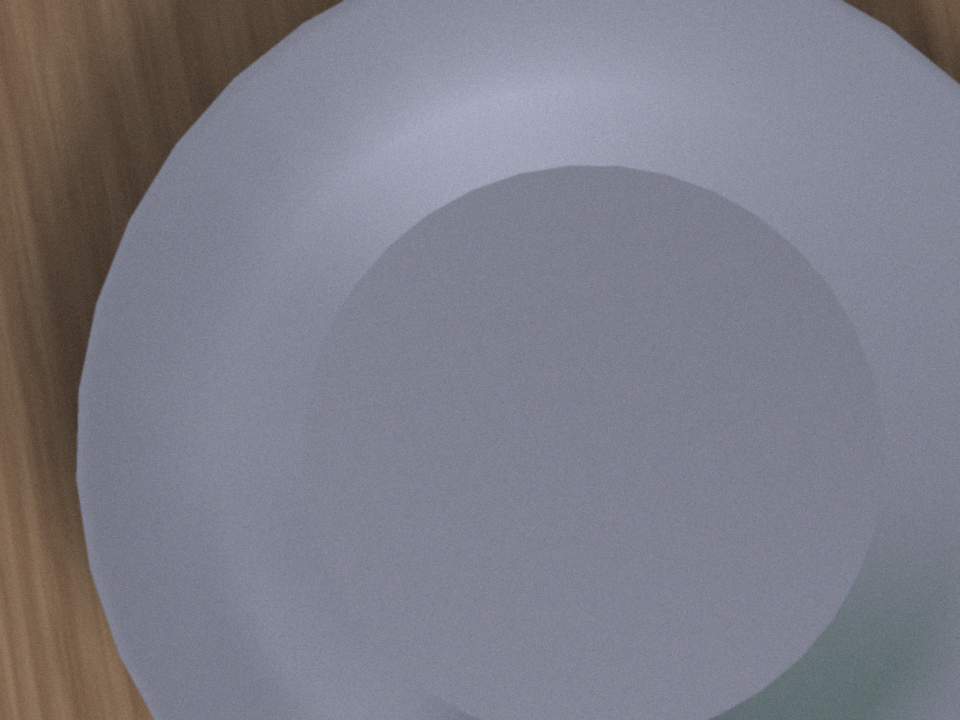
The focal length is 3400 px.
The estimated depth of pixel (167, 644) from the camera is 762 mm.
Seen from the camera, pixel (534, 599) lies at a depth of 779 mm.
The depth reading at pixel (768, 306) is 791 mm.
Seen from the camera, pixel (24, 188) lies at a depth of 799 mm.
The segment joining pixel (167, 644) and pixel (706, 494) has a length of 128 mm.
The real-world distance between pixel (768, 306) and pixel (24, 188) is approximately 177 mm.
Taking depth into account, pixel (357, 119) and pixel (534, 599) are 118 mm apart.
